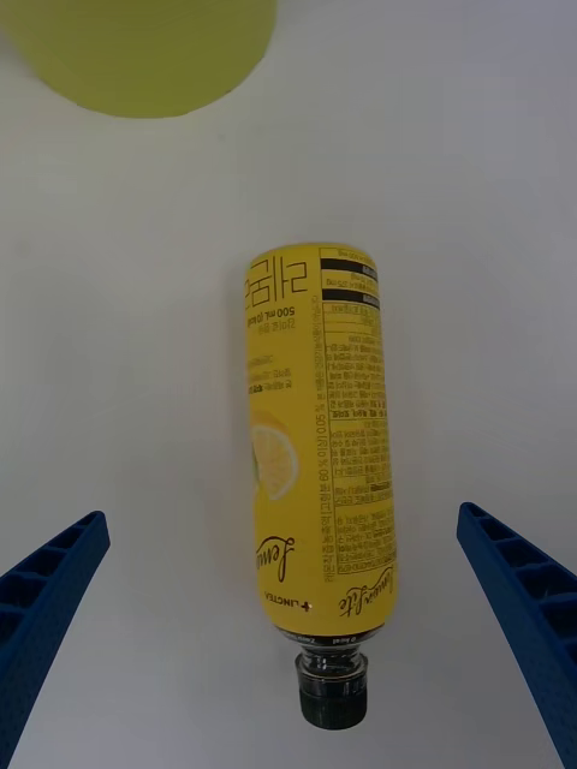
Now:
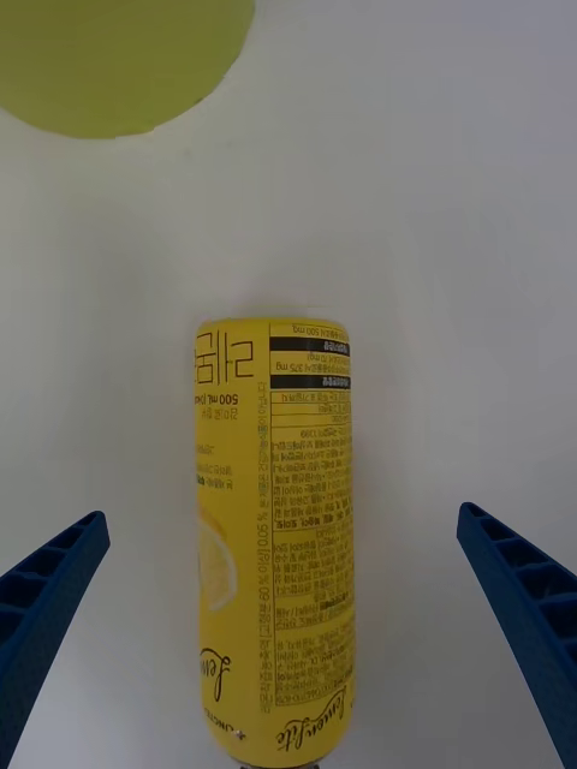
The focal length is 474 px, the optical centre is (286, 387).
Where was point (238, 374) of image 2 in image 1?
[294, 290]
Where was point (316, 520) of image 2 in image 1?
[364, 413]
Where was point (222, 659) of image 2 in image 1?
[286, 540]
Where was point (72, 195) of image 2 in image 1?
[119, 166]
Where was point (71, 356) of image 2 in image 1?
[120, 305]
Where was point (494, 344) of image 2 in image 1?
[490, 289]
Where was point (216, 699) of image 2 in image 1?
[281, 580]
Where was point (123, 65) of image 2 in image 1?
[181, 48]
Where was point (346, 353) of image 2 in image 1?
[377, 281]
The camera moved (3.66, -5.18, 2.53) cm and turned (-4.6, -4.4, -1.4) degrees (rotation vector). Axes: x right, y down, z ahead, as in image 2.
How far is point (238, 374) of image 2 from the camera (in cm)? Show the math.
In image 1: (294, 290)
Lens distortion: small
With the camera's turn undone = (294, 290) rotated by (4.6, 4.4, 1.4) degrees = (334, 250)
Disparity in y = 250 - 374 = -124 px
Pixels from centre = 250 - 387 = -137 px
Depth = (focal length * move down - pixels from centre * move ahead) / disparity = (474 * (-5.18) - (-137) * 2.53) / (-124) = (-2455.32 - (-346.61)) / (-124) = -2108.71 / (-124) = 17.0 cm
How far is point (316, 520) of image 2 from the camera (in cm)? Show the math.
In image 1: (364, 413)
Lens distortion: small
With the camera's turn undone = (364, 413) rotated by (4.6, 4.4, 1.4) degrees = (402, 377)
Disparity in y = 377 - 520 = -143 px
Pixels from centre = 377 - 387 = -10 px
Depth = (focal length * move down - pixels from centre * move ahead) / disparity = (474 * (-5.18) - (-10) * 2.53) / (-143) = (-2455.32 - (-25.3)) / (-143) = -2430.02 / (-143) = 17.0 cm
